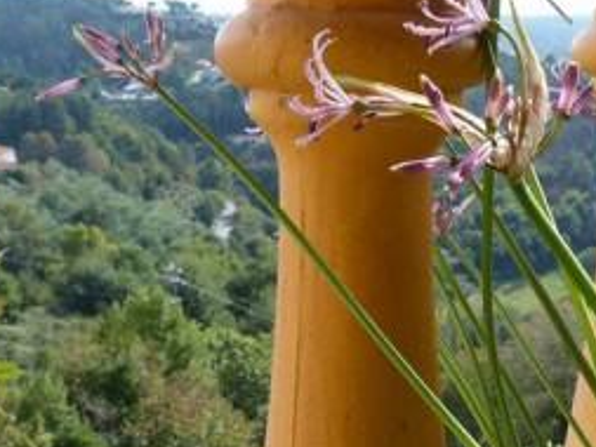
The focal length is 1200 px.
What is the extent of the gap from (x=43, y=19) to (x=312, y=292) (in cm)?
89

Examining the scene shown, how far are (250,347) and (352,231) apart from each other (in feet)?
3.11

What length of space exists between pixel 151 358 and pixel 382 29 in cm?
191

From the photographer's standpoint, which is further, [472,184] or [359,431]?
[359,431]

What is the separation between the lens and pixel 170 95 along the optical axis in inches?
19.8

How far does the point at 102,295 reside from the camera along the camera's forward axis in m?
2.43

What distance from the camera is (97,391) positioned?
9.55 feet

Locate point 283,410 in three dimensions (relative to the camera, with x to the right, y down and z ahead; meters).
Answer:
(-0.01, 0.11, 0.69)

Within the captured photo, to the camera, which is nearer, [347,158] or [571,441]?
[347,158]

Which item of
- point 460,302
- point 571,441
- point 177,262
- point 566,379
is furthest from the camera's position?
point 177,262

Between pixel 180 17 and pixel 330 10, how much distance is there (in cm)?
28

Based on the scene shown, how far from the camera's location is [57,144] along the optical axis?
1487 mm

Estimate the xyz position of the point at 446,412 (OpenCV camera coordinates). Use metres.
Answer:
(0.06, 0.08, 0.48)

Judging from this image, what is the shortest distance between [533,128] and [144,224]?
1.39 metres

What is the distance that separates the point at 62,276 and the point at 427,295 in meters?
1.89

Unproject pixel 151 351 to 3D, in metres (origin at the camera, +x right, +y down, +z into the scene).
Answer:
(-0.29, 0.26, 2.40)

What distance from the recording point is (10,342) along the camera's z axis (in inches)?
108

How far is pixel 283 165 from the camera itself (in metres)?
0.69

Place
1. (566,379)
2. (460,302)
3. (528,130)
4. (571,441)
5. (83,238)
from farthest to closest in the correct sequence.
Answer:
1. (83,238)
2. (566,379)
3. (571,441)
4. (460,302)
5. (528,130)

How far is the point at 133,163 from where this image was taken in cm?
151

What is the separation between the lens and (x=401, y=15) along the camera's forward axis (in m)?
0.63

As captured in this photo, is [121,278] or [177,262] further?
[121,278]

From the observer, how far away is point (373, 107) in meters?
0.47
